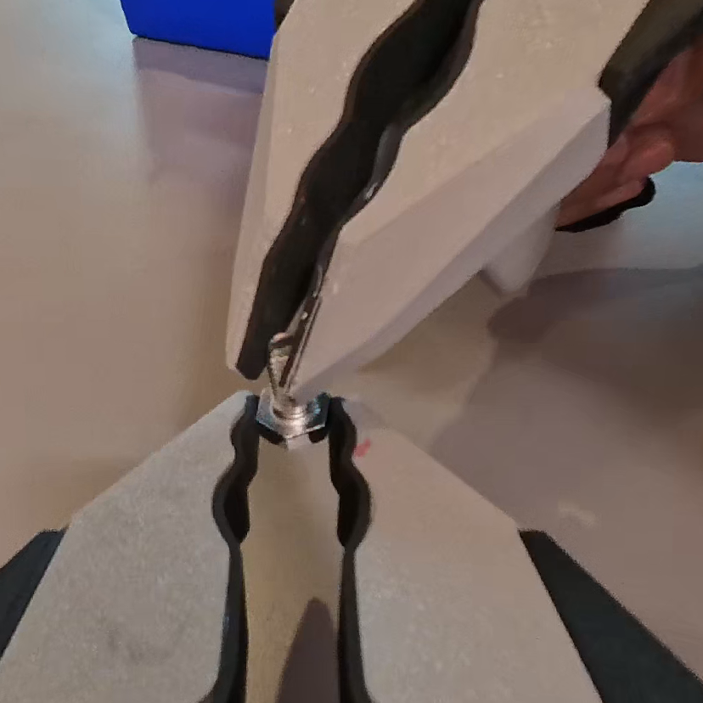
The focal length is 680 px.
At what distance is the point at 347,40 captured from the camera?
0.130 meters

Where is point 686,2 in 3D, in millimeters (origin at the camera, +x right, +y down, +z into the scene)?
(46, -48, 111)

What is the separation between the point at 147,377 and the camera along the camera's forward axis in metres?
0.234

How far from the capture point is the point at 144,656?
0.070m

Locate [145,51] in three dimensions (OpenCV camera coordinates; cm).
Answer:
(-11.6, -16.0, 40.2)

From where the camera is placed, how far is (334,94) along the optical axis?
0.414 ft

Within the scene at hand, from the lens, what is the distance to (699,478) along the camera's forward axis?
0.692ft

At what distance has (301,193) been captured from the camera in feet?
0.394

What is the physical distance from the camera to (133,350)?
243mm

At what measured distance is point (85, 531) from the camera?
0.089m

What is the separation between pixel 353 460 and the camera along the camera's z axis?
0.359 ft
